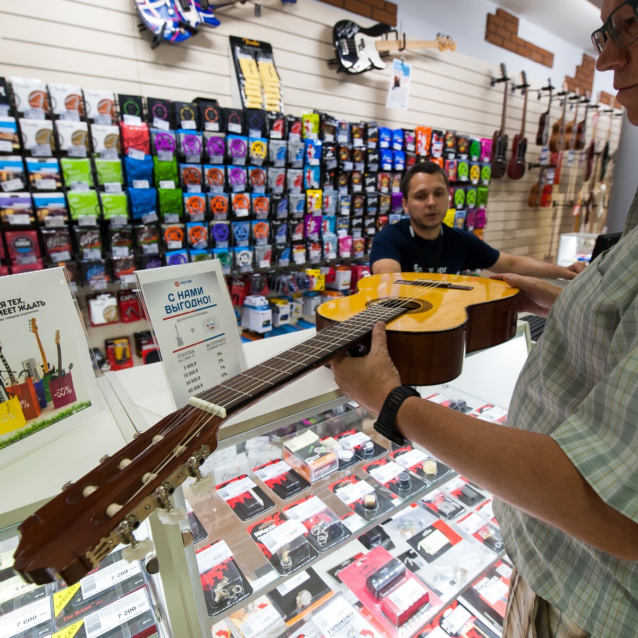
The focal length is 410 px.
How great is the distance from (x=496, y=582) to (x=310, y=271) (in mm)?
2409

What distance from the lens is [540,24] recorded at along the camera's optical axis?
5.34 meters

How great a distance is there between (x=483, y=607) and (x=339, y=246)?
2671mm

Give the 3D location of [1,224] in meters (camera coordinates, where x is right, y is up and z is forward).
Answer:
(-1.71, 0.51, 2.20)

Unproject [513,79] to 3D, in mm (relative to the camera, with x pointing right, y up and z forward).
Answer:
(2428, 2992, 5098)

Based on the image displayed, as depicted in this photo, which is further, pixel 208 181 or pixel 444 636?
pixel 208 181

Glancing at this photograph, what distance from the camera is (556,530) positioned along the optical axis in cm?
71

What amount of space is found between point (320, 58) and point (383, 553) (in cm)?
360

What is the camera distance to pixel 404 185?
2639 millimetres

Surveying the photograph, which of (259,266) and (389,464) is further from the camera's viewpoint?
(259,266)

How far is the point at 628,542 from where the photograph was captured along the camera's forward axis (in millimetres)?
445

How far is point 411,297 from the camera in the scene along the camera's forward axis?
1279mm

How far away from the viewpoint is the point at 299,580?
142 centimetres

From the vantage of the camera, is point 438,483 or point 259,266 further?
point 259,266

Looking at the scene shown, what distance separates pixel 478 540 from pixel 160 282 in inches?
61.1

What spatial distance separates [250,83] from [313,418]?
8.19 ft

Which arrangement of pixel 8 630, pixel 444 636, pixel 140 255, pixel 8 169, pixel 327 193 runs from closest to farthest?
pixel 8 630 → pixel 444 636 → pixel 8 169 → pixel 140 255 → pixel 327 193

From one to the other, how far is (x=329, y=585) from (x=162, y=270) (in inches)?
48.2

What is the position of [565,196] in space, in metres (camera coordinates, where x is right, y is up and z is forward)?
(3.88, 1.93, 6.41)

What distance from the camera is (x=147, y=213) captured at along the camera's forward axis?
2.56 meters

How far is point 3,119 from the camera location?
207 centimetres

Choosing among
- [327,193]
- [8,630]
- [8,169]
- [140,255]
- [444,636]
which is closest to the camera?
[8,630]

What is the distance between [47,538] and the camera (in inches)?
16.3
